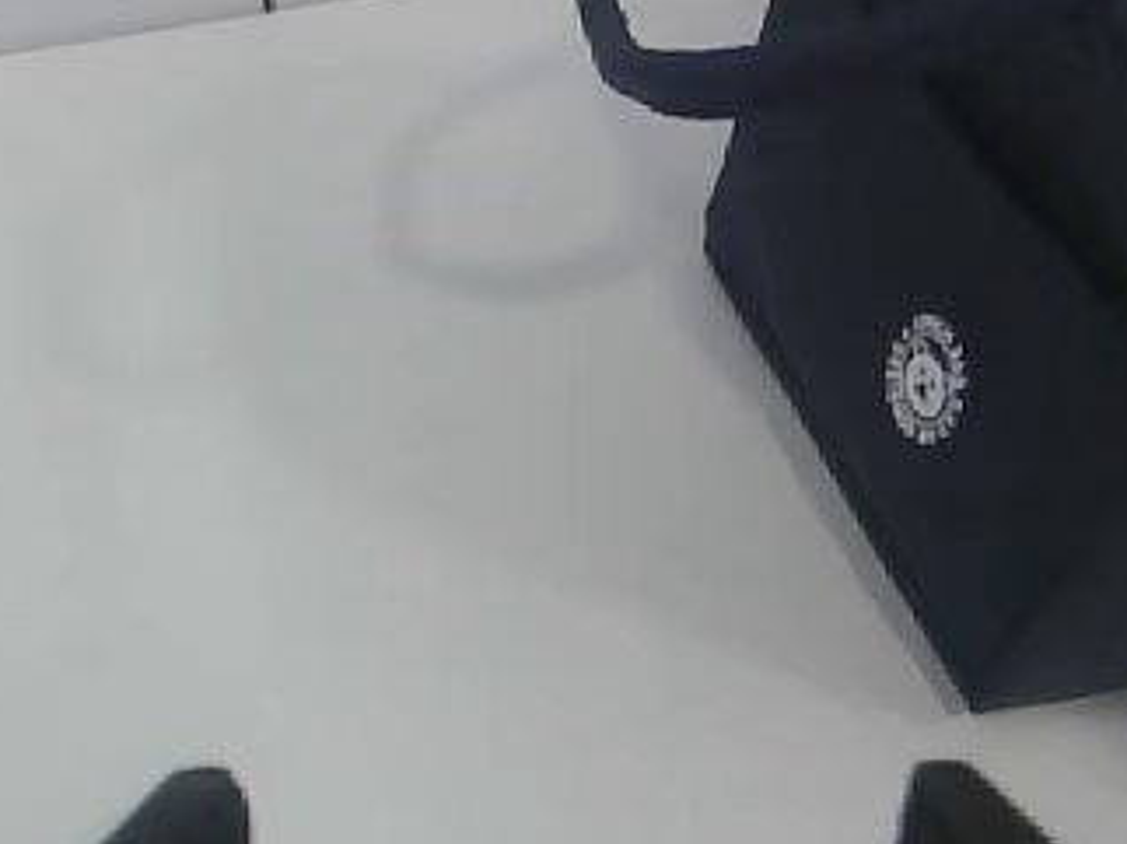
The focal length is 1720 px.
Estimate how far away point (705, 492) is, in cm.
53.8
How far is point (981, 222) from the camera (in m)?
0.439
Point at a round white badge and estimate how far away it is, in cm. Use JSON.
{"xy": [929, 376], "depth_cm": 47.6}
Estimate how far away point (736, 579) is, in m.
0.512
